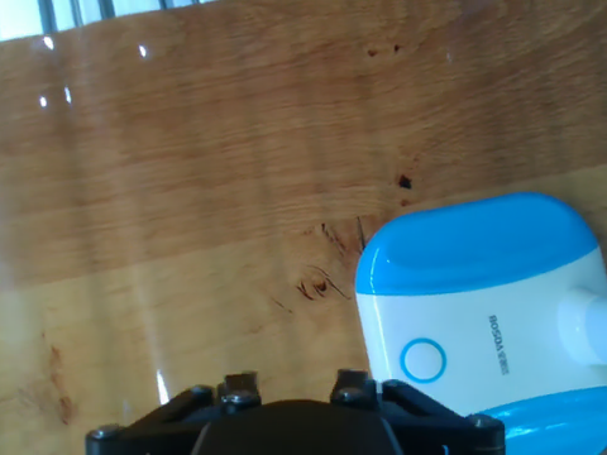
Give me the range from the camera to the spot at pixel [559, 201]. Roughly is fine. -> 36cm.
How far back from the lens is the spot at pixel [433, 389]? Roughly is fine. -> 34cm.
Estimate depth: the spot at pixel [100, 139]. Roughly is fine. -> 38cm.
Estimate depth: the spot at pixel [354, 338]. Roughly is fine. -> 38cm.
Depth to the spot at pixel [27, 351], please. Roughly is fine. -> 37cm.
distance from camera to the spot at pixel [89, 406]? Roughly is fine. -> 37cm.
